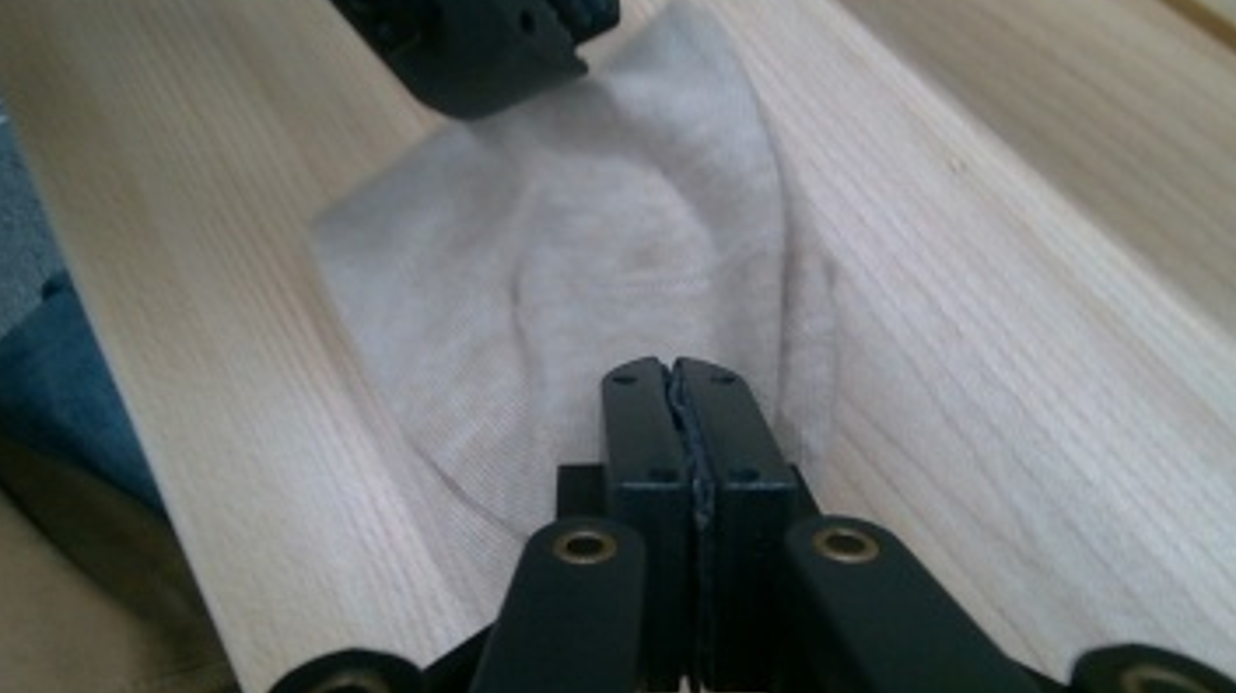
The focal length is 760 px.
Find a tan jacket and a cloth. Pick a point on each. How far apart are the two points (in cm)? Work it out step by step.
Tan jacket: at (36, 638), depth ≈ 17.0 cm
Cloth: at (579, 236), depth ≈ 14.8 cm
Offset in the image plane ≈ 15.0 cm
Depth offset = 17.0 − 14.8 = 2.2 cm
Straight-line distance = √(offset in the image plane² + depth offset²) = √(15.0² + 2.2²) = 15.2 cm
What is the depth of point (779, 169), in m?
0.147
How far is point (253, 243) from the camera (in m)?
0.164
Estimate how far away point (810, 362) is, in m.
0.133
